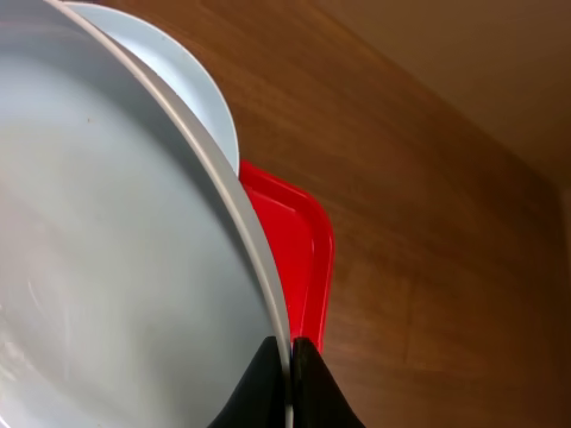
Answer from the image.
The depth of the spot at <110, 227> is 12 centimeters.
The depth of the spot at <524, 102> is 54 centimeters.
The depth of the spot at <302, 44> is 43 centimeters.
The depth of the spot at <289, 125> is 39 centimeters.
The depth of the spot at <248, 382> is 7 centimeters.
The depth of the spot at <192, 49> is 34 centimeters.
